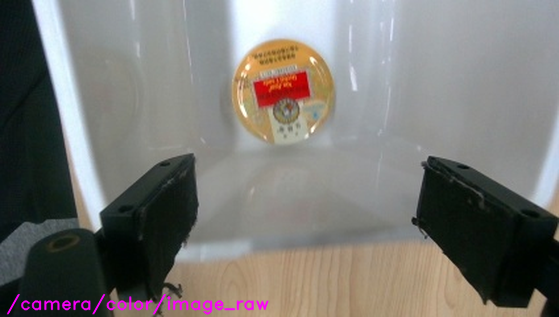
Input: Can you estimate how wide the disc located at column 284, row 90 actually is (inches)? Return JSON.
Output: {"answer_in": 2.9}
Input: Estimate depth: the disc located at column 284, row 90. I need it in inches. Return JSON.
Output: {"answer_in": 8.0}
